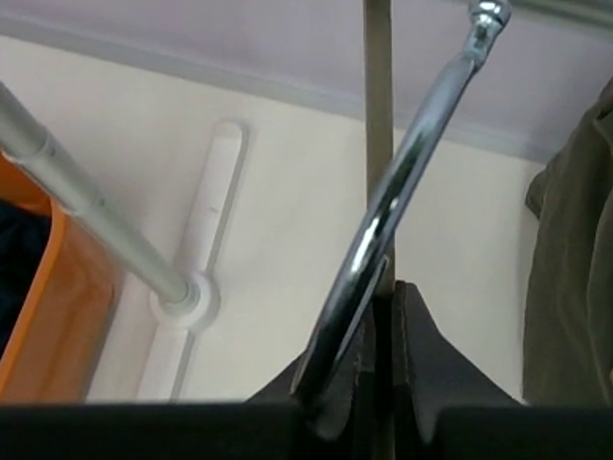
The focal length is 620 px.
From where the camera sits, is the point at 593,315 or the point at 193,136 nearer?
the point at 593,315

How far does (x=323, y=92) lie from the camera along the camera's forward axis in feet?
2.192

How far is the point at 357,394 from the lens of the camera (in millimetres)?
82

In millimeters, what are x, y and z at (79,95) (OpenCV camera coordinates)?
(-240, -144, 695)

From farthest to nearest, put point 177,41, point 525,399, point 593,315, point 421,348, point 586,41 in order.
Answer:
point 177,41 > point 525,399 > point 586,41 > point 593,315 > point 421,348

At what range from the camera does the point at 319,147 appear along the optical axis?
0.651 m

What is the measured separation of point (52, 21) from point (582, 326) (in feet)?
2.075

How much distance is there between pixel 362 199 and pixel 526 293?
189 mm

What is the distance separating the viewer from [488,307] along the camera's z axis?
57.5 cm

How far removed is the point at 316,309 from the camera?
0.587 meters

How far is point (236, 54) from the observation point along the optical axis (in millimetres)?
661

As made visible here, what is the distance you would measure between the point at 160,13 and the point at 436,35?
0.284 meters

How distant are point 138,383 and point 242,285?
0.124 meters

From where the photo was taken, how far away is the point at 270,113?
26.40 inches

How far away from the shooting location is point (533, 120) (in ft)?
1.959

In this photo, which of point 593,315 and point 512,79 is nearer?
point 593,315

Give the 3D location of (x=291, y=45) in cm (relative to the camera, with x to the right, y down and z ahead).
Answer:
(-1.4, -18.3, 61.3)
